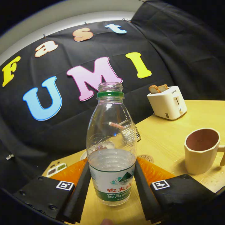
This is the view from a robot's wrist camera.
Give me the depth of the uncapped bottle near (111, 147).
3.8 inches
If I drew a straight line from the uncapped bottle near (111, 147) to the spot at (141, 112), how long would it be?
27.6 inches
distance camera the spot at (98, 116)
4.2 inches
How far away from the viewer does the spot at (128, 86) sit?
29.2 inches
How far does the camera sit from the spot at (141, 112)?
29.9 inches
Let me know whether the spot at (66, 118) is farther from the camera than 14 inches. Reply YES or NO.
YES
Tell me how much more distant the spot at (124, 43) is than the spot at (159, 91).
10.9 inches
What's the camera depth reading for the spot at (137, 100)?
29.7 inches
